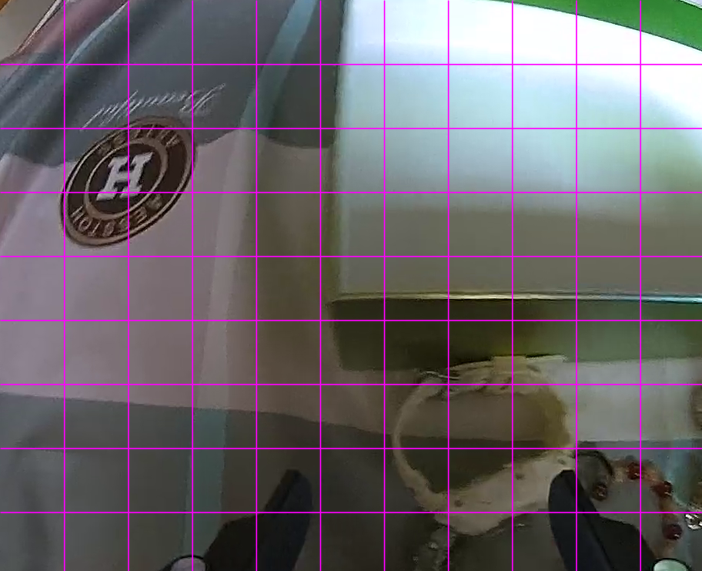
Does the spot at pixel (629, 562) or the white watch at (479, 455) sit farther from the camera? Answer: white watch at (479, 455)
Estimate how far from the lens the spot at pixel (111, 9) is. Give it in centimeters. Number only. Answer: 26.9
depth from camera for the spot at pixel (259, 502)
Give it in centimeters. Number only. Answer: 16.5
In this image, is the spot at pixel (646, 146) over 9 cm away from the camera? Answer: Yes
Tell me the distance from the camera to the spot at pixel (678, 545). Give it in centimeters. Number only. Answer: 14.6
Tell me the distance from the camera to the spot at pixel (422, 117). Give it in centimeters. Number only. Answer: 23.8
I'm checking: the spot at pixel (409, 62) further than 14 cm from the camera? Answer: Yes
